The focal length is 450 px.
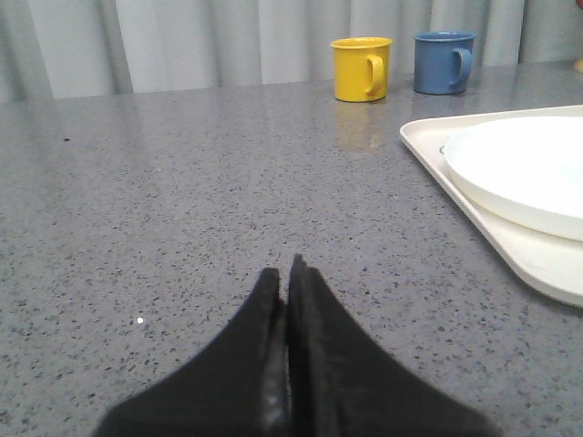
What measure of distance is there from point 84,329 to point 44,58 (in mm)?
584

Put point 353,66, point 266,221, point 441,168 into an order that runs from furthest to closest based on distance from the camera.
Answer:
point 353,66, point 441,168, point 266,221

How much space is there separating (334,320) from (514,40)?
0.750 metres

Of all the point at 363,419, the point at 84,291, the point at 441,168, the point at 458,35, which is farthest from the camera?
the point at 458,35

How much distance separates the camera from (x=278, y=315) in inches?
3.96

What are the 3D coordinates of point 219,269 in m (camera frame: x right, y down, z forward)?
(-0.042, 0.041, 0.257)

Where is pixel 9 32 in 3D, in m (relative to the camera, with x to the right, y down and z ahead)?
(-0.415, -0.244, 0.660)

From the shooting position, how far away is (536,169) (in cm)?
34.6

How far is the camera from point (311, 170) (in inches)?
14.97

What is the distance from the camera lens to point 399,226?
0.289 meters

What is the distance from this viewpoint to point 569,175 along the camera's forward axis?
33.4 cm

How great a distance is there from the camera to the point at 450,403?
0.062 metres

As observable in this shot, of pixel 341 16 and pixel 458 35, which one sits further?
pixel 341 16

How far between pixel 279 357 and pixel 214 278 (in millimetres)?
170

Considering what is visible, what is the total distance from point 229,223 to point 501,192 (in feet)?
0.626

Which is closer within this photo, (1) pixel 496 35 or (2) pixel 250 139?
(2) pixel 250 139

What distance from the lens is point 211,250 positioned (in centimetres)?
27.7

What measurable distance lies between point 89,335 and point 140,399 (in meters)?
0.177

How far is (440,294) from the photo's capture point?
226mm

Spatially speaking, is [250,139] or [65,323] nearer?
[65,323]

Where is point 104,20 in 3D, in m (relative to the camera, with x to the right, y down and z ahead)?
(-0.278, -0.263, 0.665)

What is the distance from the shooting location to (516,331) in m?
0.199

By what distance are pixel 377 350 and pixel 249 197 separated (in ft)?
0.885
